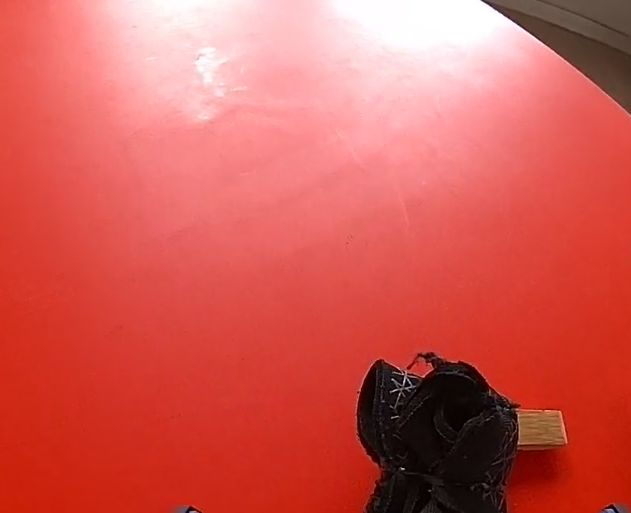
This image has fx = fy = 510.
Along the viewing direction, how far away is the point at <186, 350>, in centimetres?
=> Approx. 15.5 cm.
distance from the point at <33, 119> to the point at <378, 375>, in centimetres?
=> Approx. 22.2 cm.
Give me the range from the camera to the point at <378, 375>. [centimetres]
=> Approx. 12.2 cm.
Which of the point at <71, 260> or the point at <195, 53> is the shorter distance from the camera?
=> The point at <71, 260>.
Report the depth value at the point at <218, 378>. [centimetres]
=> Approx. 15.0 cm.
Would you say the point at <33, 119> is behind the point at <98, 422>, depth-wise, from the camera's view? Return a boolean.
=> True
